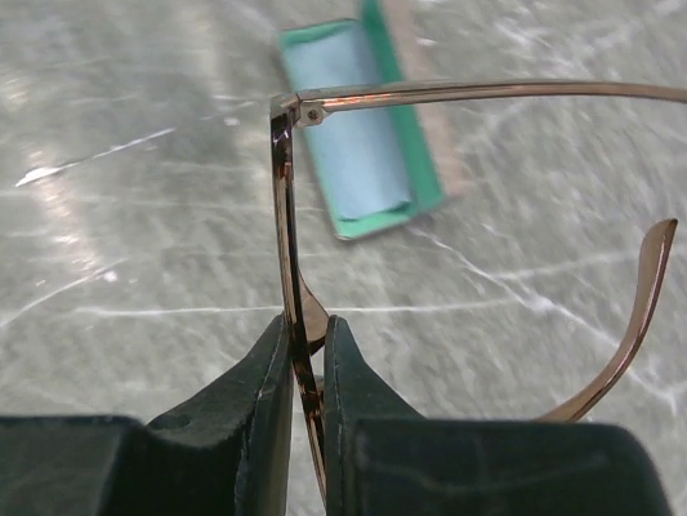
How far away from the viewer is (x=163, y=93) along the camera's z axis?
36.9cm

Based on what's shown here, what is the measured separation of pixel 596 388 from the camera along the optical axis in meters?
0.410

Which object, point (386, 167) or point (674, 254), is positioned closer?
point (386, 167)

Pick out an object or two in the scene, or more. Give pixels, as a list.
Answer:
- sunglasses [289,179]

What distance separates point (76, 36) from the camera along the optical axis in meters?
0.361

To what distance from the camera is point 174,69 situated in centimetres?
37.2

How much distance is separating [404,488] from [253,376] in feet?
0.229

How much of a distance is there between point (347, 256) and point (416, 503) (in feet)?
1.164

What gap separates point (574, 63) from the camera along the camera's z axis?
43.6 cm

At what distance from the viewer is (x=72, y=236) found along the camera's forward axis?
1.144 ft

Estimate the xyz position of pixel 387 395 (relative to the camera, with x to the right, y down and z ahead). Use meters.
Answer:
(0.008, 0.024, 0.089)

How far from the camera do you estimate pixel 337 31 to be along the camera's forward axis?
385 millimetres

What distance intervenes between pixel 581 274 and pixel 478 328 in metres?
0.101

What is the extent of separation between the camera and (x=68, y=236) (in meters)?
0.348

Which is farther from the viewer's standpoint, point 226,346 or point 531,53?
point 531,53

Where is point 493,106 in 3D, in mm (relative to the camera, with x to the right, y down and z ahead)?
(122, -123, 418)

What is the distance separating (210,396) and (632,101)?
477 mm

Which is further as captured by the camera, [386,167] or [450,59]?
[450,59]
